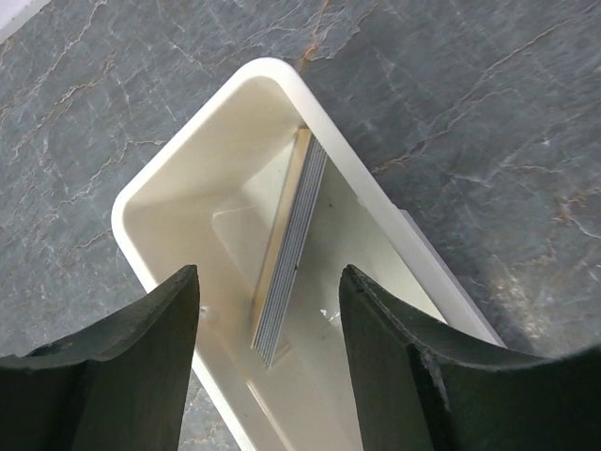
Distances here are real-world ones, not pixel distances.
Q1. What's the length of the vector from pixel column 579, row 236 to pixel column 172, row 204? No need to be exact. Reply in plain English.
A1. That's roughly 17 centimeters.

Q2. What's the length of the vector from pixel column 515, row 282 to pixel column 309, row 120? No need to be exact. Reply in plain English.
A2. That's roughly 11 centimeters.

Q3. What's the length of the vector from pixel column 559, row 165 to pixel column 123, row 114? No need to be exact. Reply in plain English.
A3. That's roughly 22 centimeters.

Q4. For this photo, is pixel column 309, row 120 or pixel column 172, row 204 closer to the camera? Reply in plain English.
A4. Pixel column 309, row 120.

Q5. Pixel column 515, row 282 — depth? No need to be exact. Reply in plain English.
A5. About 17 centimeters.

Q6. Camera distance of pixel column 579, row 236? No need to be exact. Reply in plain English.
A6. 16 centimeters or so.

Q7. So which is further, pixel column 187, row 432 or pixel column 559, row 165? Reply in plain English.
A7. It's pixel column 187, row 432.

